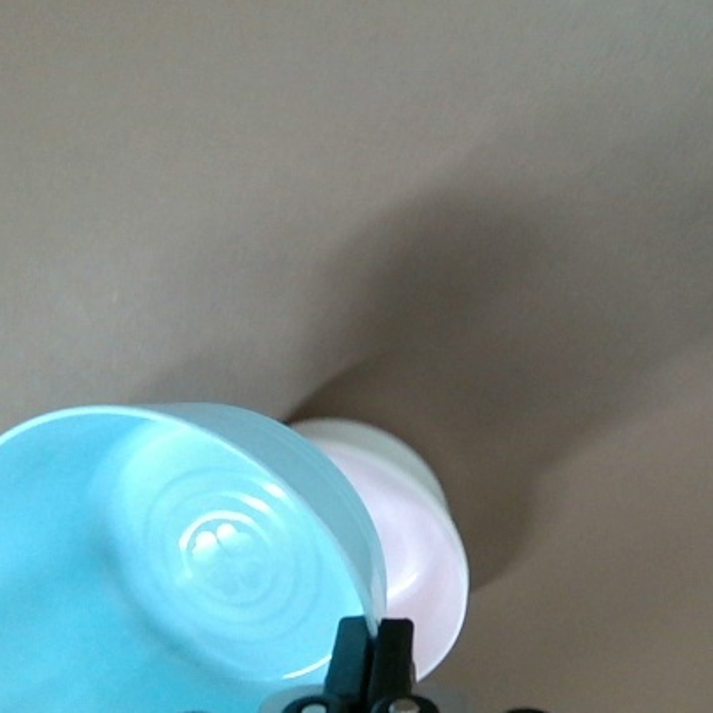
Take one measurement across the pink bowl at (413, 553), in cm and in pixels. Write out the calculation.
Actual size: about 9.8 cm
Opposite edges: (349, 421), (456, 637)
Apparent size = sqrt((456 - 349)^2 + (637 - 421)^2) = 241 px
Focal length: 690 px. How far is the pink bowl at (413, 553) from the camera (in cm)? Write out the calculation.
Distance from the camera = focal length * actual size / apparent size = 690 * 9.8 / 241 = 28.1 cm
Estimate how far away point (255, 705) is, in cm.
20.6
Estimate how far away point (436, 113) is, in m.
0.25
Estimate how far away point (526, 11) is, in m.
0.23
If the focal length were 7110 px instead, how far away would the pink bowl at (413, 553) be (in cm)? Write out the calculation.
Distance from the camera = focal length * actual size / apparent size = 7110 * 9.8 / 241 = 289.1 cm
